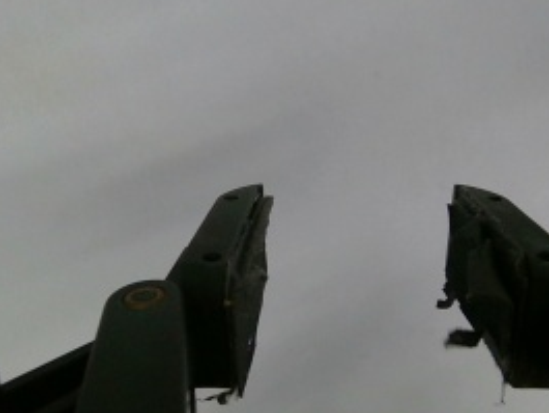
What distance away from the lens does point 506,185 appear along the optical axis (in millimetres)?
201

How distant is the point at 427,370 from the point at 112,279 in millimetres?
143

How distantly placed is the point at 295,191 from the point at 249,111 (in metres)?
0.039

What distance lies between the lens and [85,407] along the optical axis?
0.054 m

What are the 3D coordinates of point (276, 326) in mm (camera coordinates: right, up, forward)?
(1, -51, 194)

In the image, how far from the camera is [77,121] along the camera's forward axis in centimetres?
18.3

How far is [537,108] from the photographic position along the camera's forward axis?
200 millimetres

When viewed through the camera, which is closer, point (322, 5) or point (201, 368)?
point (201, 368)

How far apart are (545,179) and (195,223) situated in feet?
0.536

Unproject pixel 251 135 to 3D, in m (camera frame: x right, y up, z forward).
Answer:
(-0.009, 0.029, 0.189)

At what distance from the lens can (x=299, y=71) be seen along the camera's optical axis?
18.9 centimetres

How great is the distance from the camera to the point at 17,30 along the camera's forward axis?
0.590 feet

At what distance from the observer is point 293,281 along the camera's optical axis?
0.194 metres

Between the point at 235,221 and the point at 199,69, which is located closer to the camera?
the point at 235,221

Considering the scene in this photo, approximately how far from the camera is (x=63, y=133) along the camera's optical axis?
0.601 feet

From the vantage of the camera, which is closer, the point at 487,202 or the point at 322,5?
the point at 487,202

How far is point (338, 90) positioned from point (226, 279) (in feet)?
0.445

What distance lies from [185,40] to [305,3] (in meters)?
0.052

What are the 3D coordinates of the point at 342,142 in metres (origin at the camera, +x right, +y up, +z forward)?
(0.030, 0.028, 0.193)

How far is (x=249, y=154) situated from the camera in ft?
0.622

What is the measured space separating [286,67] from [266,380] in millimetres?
134
